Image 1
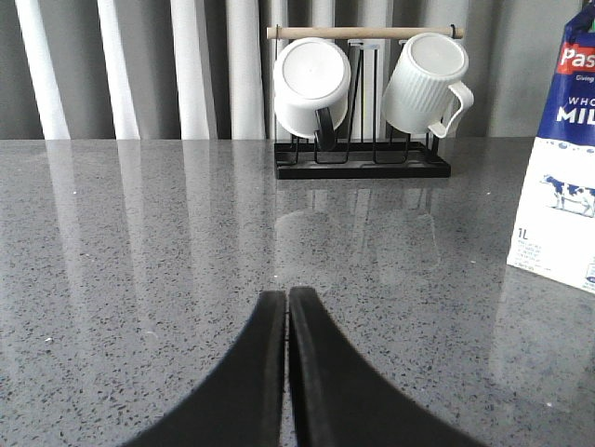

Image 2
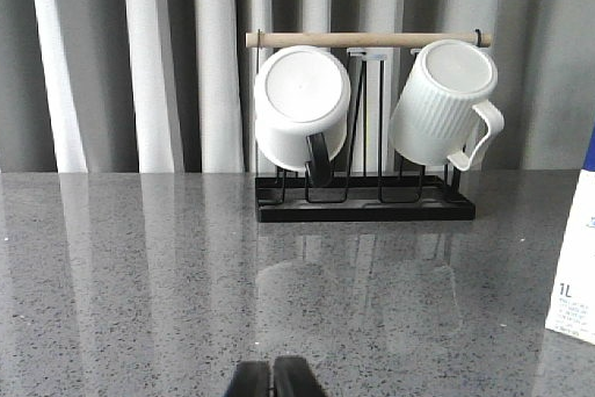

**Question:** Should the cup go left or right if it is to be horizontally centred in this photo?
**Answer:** left

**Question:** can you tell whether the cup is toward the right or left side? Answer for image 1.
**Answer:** right

